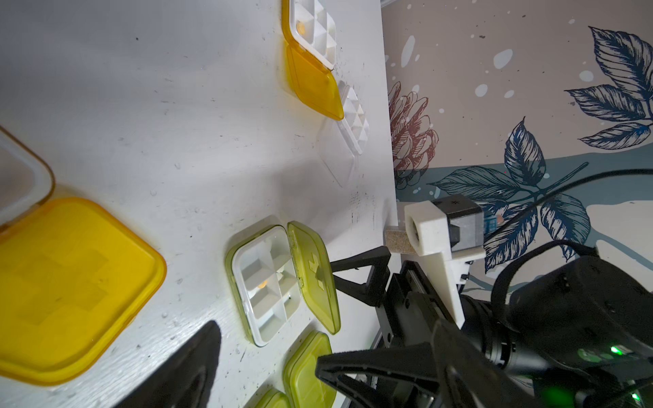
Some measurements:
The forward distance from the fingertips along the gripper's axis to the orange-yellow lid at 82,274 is 3.3cm.
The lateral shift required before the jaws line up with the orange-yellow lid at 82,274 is 13.4cm left.
